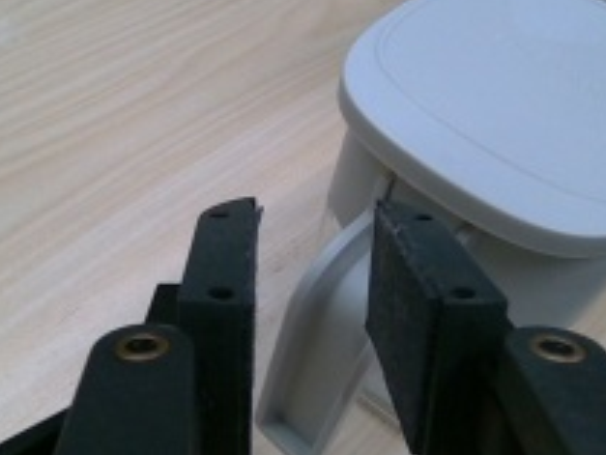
**Question:** Which one is more distant from the lens: the point at (181, 433) or the point at (595, 276)?
1) the point at (595, 276) 2) the point at (181, 433)
**Answer:** 1)

**Question:** State how much farther from the camera the point at (416, 120) is than the point at (378, 337).
1) 0.022 meters 2) 0.010 meters
**Answer:** 1)

**Question:** What is the distance between the camera and the point at (268, 18)?
1) 0.346 meters 2) 0.738 meters 3) 0.162 meters
**Answer:** 1)

**Question:** Which one is closer to the lens, the point at (418, 334) or the point at (163, 262), in this image?
1) the point at (418, 334) 2) the point at (163, 262)
**Answer:** 1)

